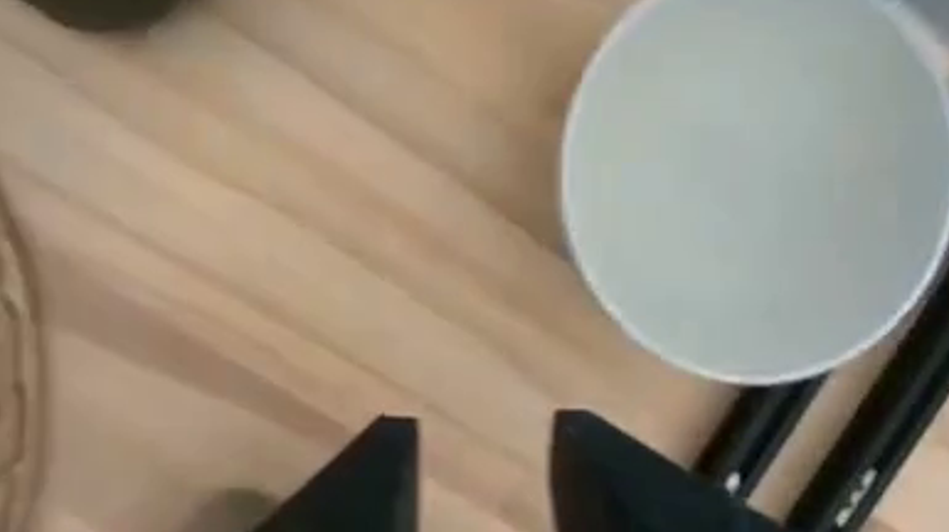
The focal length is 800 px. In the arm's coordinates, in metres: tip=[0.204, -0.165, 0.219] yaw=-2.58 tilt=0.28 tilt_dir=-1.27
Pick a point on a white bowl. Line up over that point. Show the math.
White bowl: pixel (777, 279)
Going straight down, the gripper lands at: (407, 293)
Offset right in the image ≈ 0.142 m
Offset up in the image ≈ 0.009 m
Image right, in the arm's axes = (cos(yaw), sin(yaw)) = (cos(-2.58), sin(-2.58)) = (-0.846, -0.533)
Image up, in the arm's axes = (-sin(yaw), cos(yaw)) = (0.533, -0.846)
Move = offset right × image right + offset up × image up = 0.142 × (-0.846, -0.533) + 0.009 × (0.533, -0.846) = (-0.115, -0.083) m
New position = tip + move = (0.204, -0.165) + (-0.115, -0.083) = (0.089, -0.248) m
Length of the move = √((-0.115)² + (-0.083)²) = 0.142 m
Already lined up (within 0.02 m)? 0.142 ≥ 0.02, so no
